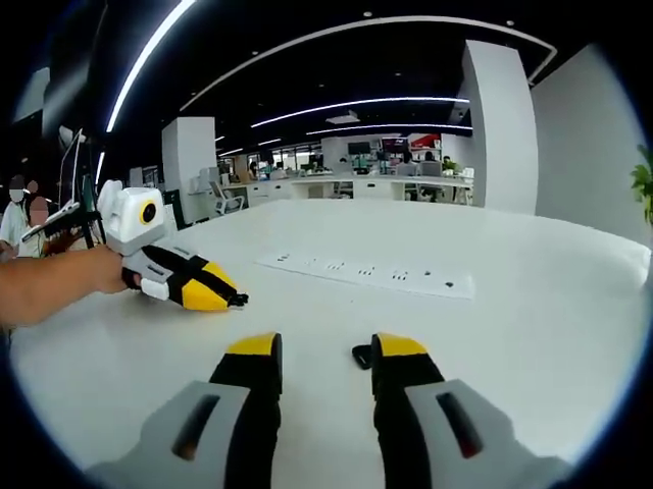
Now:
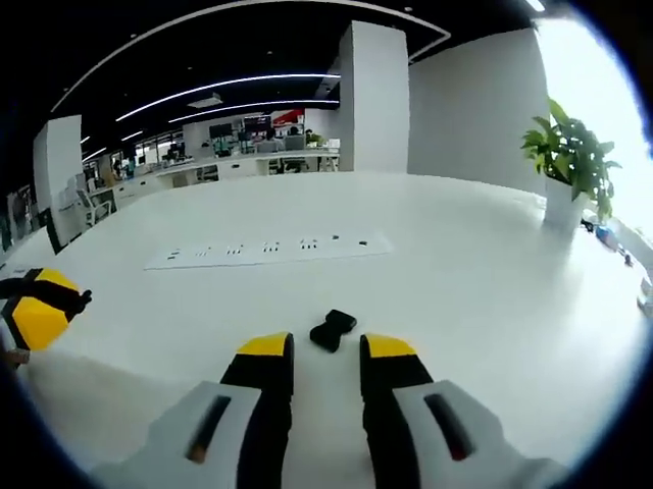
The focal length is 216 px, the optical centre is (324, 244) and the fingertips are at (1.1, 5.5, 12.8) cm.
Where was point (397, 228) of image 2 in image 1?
[491, 275]
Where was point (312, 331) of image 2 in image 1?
[354, 349]
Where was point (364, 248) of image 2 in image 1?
[449, 289]
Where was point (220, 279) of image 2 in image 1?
[311, 287]
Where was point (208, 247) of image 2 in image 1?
[314, 258]
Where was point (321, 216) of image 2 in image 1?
[422, 249]
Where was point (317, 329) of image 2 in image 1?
[359, 348]
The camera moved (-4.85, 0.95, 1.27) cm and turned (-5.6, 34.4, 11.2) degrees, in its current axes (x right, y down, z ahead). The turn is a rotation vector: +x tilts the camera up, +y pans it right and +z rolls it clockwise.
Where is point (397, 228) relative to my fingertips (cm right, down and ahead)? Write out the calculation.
In image 1: (491, 275)
Lens distortion: too large to triangulate
Depth ~ 31.5 cm
Right of the camera ~ 11.0 cm
Down from the camera ~ -2.4 cm
Offset = (right, down, depth) - fingertips = (11.0, -2.4, 31.5) - (1.1, 5.5, 12.8) = (9.9, -7.9, 18.7) cm
Is that point where the fingertips would close? no
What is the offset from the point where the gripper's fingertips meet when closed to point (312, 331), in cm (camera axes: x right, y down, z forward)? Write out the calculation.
In image 1: (354, 349)
Lens distortion: too large to triangulate
Depth ~ 13.4 cm
Right of the camera ~ -0.8 cm
Down from the camera ~ 5.7 cm
Offset = (right, down, depth) - fingertips = (-0.8, 5.7, 13.4) - (1.1, 5.5, 12.8) = (-1.9, 0.2, 0.6) cm
Is that point where the fingertips would close? maybe
